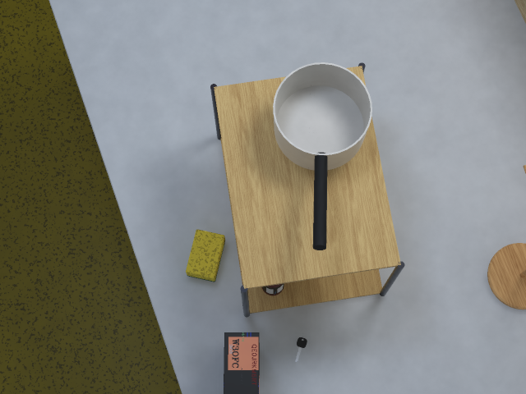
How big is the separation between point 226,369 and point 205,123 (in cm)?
57.7

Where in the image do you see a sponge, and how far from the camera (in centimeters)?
[205,255], 193.4 centimeters

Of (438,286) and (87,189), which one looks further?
(87,189)

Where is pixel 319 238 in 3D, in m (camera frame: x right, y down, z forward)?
(0.091, 0.067, 1.575)

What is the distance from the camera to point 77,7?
212.6 centimetres

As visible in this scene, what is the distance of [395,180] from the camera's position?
2.017 meters

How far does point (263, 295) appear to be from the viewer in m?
1.942

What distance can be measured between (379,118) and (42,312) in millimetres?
1169

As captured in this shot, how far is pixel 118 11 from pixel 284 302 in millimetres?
736

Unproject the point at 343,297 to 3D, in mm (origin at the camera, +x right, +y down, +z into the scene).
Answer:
(160, 201, 1940)

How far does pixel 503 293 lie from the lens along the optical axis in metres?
1.937

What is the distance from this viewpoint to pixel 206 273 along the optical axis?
192.4 centimetres

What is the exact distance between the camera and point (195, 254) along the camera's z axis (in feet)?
6.348

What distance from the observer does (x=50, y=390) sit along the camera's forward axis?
263.0 centimetres

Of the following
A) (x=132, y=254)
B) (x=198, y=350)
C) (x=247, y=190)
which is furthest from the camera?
(x=132, y=254)

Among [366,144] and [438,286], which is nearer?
[366,144]

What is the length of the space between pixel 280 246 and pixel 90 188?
1214mm

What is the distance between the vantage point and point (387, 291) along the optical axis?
1911 millimetres
